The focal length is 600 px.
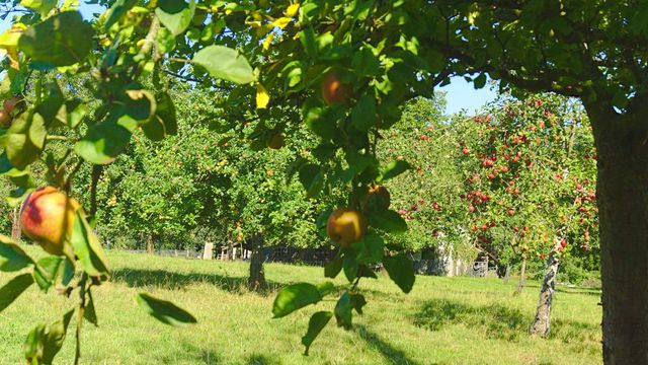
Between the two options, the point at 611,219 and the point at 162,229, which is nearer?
the point at 611,219

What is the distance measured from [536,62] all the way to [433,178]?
12.2m

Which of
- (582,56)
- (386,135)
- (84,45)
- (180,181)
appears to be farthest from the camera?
(386,135)

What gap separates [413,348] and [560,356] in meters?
2.10

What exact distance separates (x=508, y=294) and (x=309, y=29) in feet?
64.8

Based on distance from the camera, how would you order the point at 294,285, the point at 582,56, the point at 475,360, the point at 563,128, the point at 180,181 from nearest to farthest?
the point at 294,285
the point at 582,56
the point at 475,360
the point at 563,128
the point at 180,181

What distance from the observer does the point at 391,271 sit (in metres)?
1.24

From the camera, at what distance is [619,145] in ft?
11.3

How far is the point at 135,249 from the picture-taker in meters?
47.7

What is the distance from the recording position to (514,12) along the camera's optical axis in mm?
3379

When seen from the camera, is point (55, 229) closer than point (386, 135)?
Yes

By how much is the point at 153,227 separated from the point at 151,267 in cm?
830

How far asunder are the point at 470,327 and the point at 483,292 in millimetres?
9584

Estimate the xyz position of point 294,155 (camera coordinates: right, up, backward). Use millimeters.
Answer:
(-673, 605, -13430)

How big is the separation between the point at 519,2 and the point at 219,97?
69.9 inches

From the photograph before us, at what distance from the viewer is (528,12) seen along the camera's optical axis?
104 inches

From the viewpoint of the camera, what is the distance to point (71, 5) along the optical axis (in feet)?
6.30

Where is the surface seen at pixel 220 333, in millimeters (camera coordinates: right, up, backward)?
(-1492, -2161, -8562)

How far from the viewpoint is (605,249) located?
347 centimetres

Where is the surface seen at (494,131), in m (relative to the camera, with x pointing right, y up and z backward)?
(3.19, 0.96, -11.15)

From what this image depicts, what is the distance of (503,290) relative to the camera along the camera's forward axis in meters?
23.4

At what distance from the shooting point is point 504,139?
11086 mm

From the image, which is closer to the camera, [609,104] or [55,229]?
[55,229]
